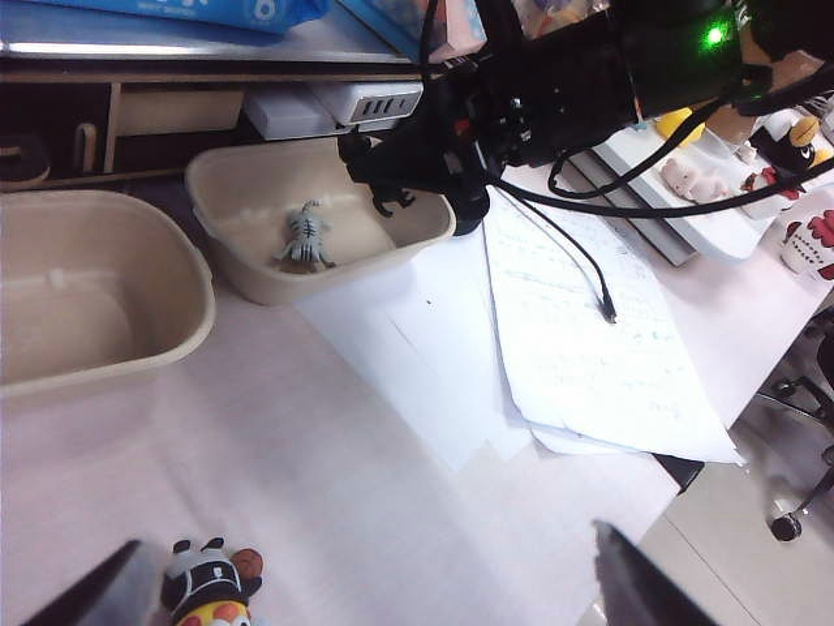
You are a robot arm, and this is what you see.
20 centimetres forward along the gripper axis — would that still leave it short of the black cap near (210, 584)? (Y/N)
N.

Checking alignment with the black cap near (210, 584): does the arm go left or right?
Left.

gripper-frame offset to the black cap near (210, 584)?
8.1 centimetres left, then 13.5 centimetres down, then 9.4 centimetres forward.

